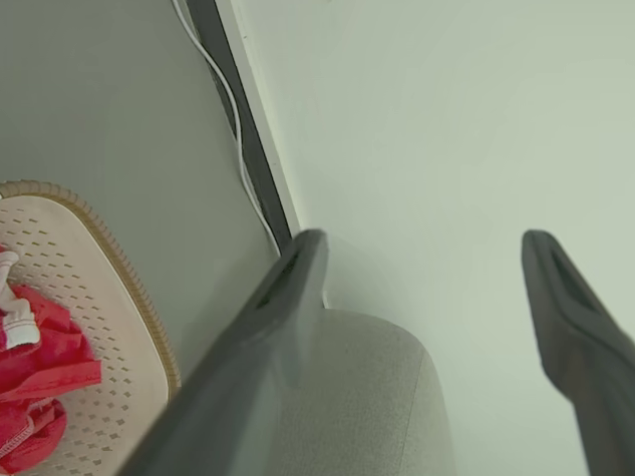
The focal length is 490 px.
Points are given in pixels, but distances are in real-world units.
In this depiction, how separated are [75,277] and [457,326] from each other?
0.620m

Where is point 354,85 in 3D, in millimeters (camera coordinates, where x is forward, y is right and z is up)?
(673, 52, 211)

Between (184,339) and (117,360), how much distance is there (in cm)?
24.6

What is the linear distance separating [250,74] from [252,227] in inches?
10.53

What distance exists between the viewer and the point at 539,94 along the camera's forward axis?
0.573 m

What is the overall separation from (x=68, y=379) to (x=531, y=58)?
1.900 feet

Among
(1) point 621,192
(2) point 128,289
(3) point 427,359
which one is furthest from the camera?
(3) point 427,359

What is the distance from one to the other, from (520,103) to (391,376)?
0.404 m

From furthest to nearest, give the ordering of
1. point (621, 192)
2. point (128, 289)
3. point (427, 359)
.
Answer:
point (427, 359) → point (621, 192) → point (128, 289)

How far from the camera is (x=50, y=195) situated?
0.364 meters

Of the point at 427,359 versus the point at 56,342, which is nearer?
the point at 56,342

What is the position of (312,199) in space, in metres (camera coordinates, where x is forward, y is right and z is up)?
(0.824, -0.006, 0.063)

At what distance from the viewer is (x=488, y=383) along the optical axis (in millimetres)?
902

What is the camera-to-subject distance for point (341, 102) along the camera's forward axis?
697mm

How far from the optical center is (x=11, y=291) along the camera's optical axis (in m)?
0.416

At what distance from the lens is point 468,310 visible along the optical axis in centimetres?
81.8

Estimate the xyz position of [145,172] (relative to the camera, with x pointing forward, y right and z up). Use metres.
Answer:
(0.651, -0.209, 0.082)

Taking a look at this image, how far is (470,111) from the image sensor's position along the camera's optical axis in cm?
62.4

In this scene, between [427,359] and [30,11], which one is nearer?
[30,11]

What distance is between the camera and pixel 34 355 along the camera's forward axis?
0.427 m

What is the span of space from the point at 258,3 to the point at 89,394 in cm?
50.2

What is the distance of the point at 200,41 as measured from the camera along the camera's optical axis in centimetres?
71.2
